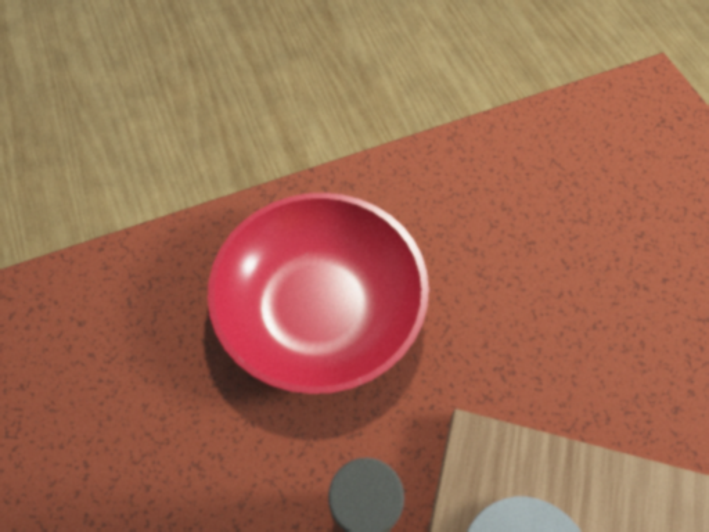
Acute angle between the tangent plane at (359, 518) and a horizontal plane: 0 deg
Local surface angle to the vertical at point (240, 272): 45 deg
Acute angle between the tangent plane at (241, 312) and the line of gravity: 50 deg
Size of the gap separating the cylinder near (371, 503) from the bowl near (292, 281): 40 mm
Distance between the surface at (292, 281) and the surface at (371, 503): 144 mm
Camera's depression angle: 63 deg
